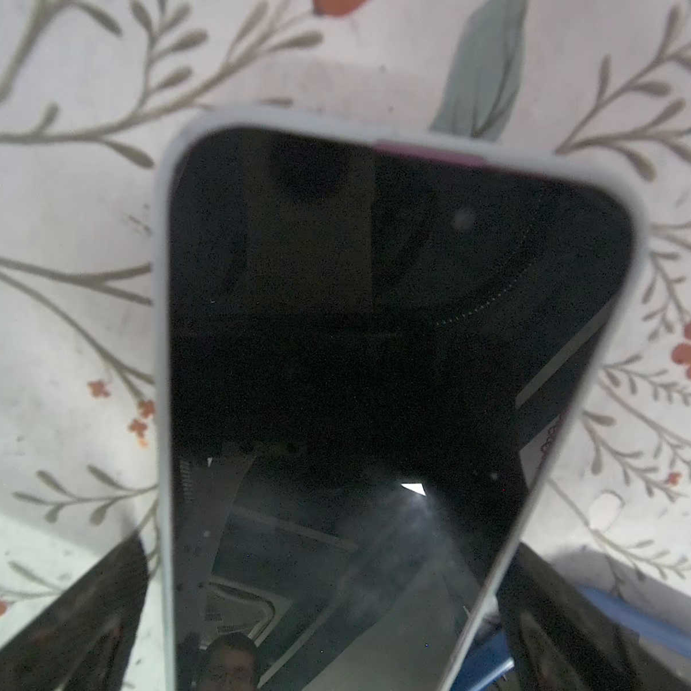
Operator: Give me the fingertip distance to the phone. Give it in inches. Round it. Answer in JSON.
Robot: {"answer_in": 3}
